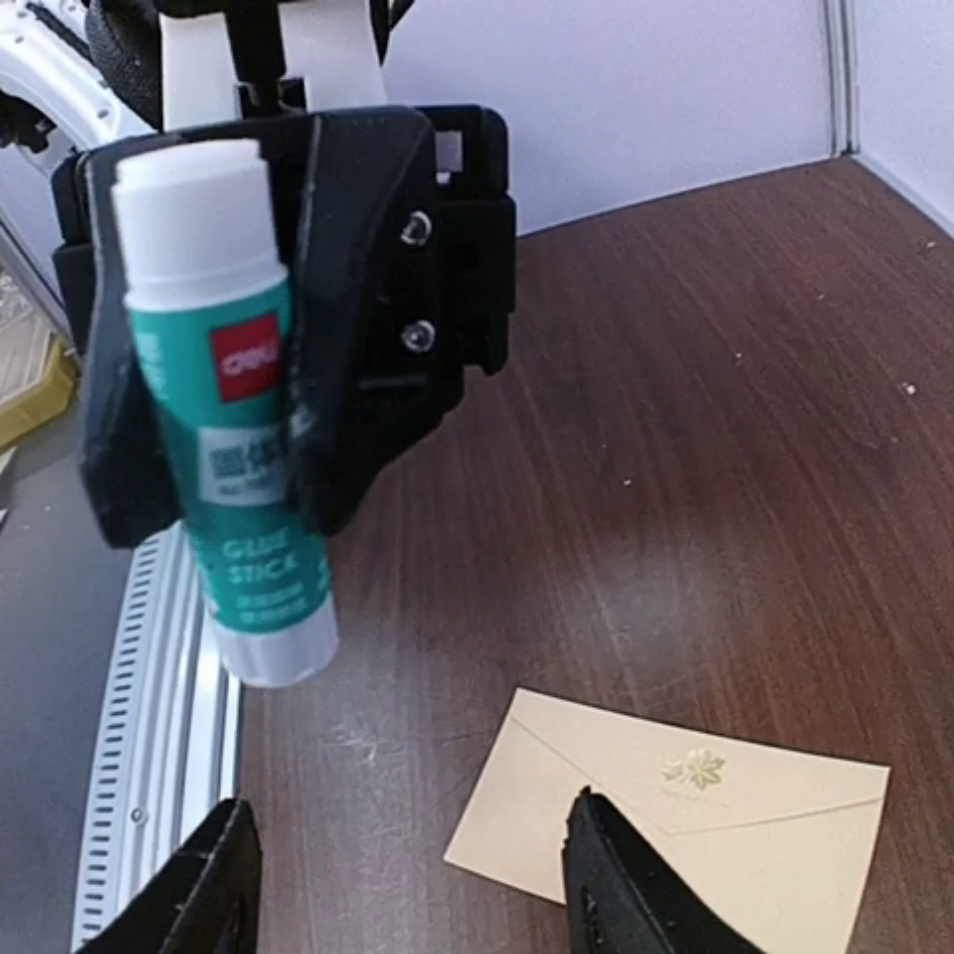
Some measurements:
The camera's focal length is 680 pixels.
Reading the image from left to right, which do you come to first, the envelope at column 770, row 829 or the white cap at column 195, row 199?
The white cap
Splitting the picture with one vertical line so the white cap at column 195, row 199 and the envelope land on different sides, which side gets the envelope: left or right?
Right
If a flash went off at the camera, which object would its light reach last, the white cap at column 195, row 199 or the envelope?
The envelope
